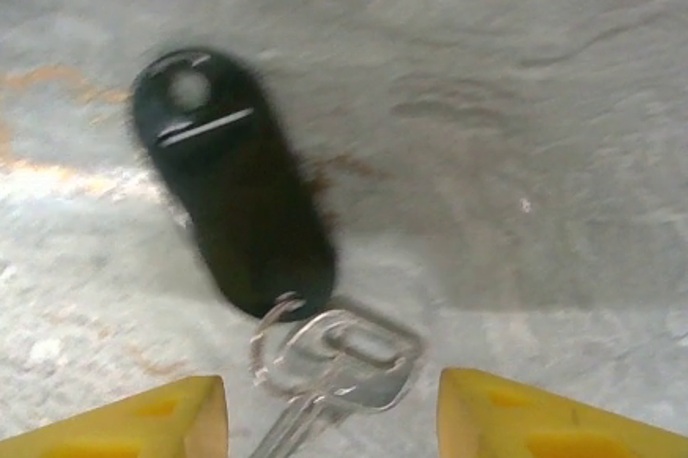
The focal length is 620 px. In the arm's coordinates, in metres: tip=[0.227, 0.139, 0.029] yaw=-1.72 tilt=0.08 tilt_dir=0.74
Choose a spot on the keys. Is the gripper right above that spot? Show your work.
Keys: at (233, 184)
Spot straight below the gripper: (338, 326)
Error right in the picture ≈ -0.015 m
Error up in the picture ≈ 0.029 m
Picture right, in the arm's axes = (cos(yaw), sin(yaw)) = (cos(-1.72), sin(-1.72)) = (-0.149, -0.989)
Picture up, in the arm's axes = (-sin(yaw), cos(yaw)) = (0.989, -0.149)
Move = error right × picture right + error up × picture up = -0.015 × (-0.149, -0.989) + 0.029 × (0.989, -0.149) = (0.031, 0.011) m
Target = tip + move = (0.227, 0.139) + (0.031, 0.011) = (0.258, 0.150) m
Distance to move = √(0.031² + 0.011²) = 0.033 m
Lined up (within 0.02 m)? 0.033 ≥ 0.02, so no
